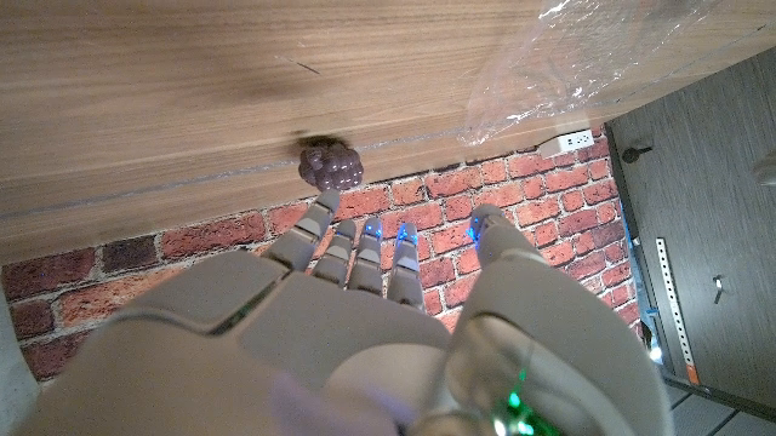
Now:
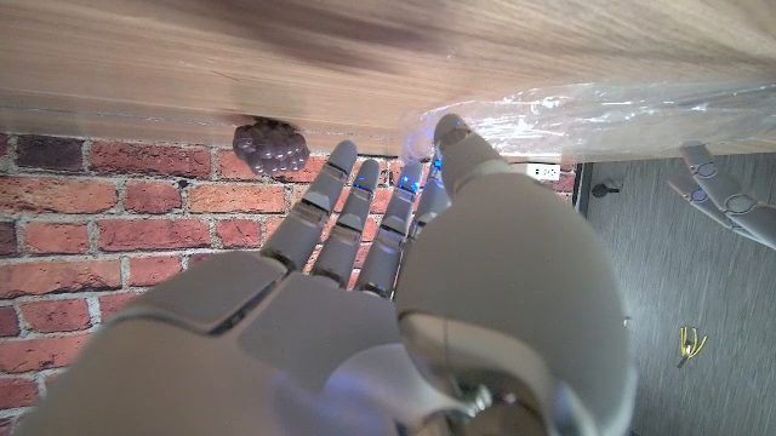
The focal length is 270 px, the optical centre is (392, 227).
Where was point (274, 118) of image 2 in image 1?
[330, 134]
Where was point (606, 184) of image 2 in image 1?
[635, 146]
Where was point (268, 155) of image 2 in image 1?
[334, 168]
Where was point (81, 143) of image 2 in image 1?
[153, 238]
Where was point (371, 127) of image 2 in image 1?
[418, 119]
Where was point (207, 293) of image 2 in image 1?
on the gripper
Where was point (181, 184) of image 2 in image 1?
[241, 251]
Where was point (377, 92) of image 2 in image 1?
[442, 47]
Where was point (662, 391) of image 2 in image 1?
out of view
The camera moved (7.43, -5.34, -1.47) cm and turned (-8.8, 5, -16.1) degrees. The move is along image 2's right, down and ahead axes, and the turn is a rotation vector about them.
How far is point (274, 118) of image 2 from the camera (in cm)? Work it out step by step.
In image 1: (330, 134)
Lens distortion: small, but non-square pixels can throw off triangulation
Depth by eye ≈ 30.5 cm
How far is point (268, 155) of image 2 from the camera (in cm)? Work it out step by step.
In image 1: (334, 168)
Lens distortion: small
Without the rotation = (334, 168) rotated by (8.8, -5, 16.1) degrees = (332, 103)
Shift in x = 332 − 268 = 64 px
Pixels from centre = 332 − 392 = -60 px
Depth = (focal length × move right − pixels from centre × move ahead) / shift = (270 × 7.43 − (-60) × (-1.47)) / 64 = (2006.1 − 88.2) / 64 = 1917.9 / 64 = 30.0 cm
